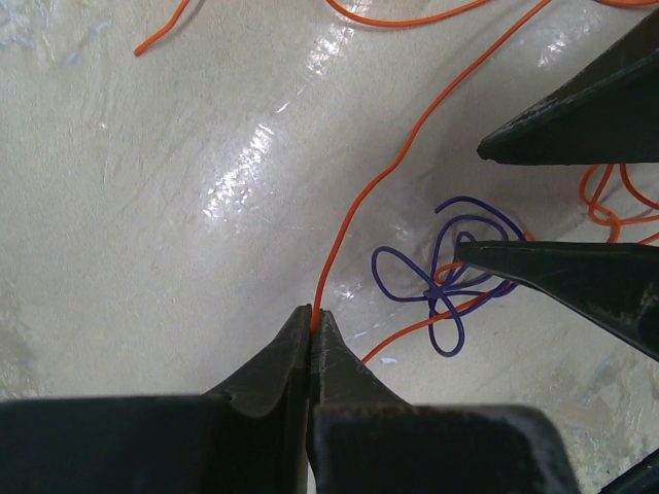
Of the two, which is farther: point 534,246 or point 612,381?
point 612,381

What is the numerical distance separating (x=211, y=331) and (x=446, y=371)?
0.376 feet

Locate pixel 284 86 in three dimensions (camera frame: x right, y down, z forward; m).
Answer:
(-0.020, -0.064, 0.156)

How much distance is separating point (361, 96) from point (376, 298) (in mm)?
87

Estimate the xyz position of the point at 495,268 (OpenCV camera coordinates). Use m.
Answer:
(0.046, 0.005, 0.115)

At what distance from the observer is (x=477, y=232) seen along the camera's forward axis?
0.564ft

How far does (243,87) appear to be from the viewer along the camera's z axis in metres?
0.16

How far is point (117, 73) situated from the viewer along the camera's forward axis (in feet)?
0.52

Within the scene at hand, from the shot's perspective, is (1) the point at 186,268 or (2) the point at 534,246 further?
(1) the point at 186,268

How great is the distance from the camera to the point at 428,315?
18.5 cm

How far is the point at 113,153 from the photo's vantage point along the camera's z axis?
0.17 m

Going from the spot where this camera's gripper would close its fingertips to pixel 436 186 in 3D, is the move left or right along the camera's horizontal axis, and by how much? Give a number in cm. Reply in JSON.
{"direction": "right", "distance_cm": 5.0}

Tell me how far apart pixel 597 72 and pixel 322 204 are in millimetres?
105

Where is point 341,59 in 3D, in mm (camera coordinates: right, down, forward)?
(2, -73, 153)

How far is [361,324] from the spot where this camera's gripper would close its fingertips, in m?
0.05

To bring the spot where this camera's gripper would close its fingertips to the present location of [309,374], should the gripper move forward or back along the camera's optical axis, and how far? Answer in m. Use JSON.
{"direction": "back", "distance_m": 0.058}

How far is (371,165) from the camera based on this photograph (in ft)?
0.54

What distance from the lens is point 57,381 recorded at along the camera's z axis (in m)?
0.20

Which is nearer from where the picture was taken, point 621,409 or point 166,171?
point 166,171

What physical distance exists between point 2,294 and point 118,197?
8.1 cm

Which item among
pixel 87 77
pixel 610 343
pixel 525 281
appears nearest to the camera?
pixel 525 281

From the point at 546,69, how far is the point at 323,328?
0.13 metres

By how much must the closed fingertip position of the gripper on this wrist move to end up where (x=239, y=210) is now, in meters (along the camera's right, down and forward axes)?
(-0.033, -0.042, 0.025)

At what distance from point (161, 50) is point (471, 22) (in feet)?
0.39

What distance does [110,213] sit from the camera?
175 millimetres

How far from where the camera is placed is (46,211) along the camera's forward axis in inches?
6.92

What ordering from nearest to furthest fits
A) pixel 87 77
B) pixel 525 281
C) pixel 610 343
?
1. pixel 525 281
2. pixel 87 77
3. pixel 610 343
